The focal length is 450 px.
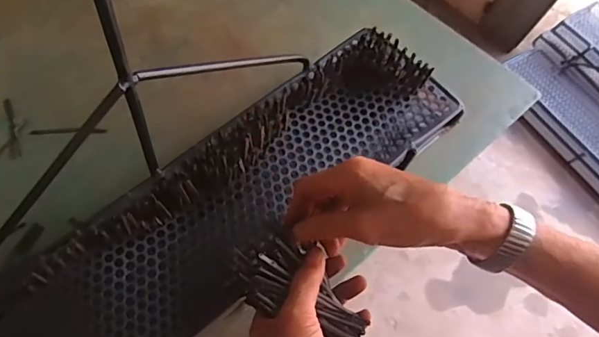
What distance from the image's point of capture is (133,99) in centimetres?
33.0

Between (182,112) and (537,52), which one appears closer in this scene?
(182,112)

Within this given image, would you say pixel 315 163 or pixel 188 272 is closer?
pixel 188 272

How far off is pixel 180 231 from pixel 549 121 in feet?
4.101

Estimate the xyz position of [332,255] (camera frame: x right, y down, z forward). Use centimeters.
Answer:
(2.5, 7.3, 38.7)

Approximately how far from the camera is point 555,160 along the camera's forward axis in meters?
1.397

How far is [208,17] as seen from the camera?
0.652 meters

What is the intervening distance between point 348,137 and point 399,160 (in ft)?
0.185

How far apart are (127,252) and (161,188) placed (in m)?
0.069

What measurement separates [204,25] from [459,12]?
1272mm

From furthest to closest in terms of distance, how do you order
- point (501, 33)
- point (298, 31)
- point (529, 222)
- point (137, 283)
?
point (501, 33), point (298, 31), point (137, 283), point (529, 222)

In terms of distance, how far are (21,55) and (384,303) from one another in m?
0.946

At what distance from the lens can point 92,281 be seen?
1.247 feet

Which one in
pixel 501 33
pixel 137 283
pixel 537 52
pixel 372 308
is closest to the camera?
pixel 137 283

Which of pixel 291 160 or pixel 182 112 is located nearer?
pixel 291 160

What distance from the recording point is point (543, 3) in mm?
1503

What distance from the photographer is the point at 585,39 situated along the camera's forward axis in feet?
4.632

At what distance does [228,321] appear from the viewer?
46.4cm

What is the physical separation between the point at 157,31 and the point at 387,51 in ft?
1.054

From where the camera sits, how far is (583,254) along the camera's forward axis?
0.344m

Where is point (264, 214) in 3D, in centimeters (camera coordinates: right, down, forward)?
(-3.7, 4.6, 44.6)

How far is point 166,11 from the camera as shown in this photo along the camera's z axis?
64.3 centimetres

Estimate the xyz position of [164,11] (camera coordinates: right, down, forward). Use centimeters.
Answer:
(-20.4, -23.4, 64.4)
